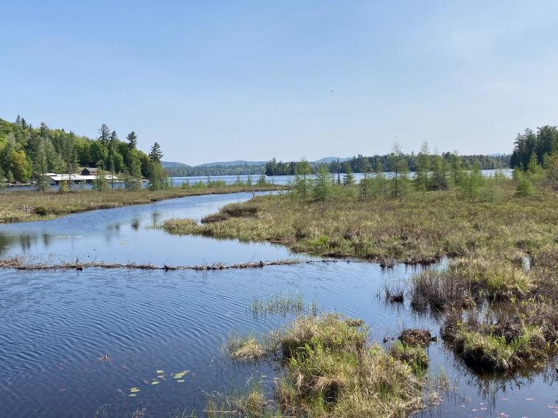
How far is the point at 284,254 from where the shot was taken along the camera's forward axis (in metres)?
30.0

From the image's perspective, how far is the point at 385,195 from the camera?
6746 centimetres

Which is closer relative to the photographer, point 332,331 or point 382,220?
point 332,331

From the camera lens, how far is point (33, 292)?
2012 centimetres

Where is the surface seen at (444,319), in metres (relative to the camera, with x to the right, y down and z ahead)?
(5.80, 3.87, 16.00)

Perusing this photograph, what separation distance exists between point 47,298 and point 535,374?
718 inches

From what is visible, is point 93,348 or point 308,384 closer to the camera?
point 308,384

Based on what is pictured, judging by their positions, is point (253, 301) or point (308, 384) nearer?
point (308, 384)

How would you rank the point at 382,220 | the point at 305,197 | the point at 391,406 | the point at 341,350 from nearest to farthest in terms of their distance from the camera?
the point at 391,406, the point at 341,350, the point at 382,220, the point at 305,197

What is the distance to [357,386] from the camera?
33.3 ft

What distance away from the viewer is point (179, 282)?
73.1 ft

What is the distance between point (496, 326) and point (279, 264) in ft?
46.3

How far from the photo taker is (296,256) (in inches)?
1139

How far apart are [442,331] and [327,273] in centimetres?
962

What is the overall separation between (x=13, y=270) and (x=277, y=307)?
16479 mm

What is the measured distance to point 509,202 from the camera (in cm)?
4977

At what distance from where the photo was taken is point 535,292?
18.0 metres

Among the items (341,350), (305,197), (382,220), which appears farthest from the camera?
(305,197)

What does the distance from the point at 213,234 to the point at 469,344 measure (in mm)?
29575

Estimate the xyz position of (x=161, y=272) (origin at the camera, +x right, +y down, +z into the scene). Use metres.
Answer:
(-6.57, 3.53, 24.78)

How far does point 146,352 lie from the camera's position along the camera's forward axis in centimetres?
1325

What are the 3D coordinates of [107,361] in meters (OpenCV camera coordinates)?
(-4.88, 4.35, 12.57)

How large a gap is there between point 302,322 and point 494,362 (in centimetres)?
532
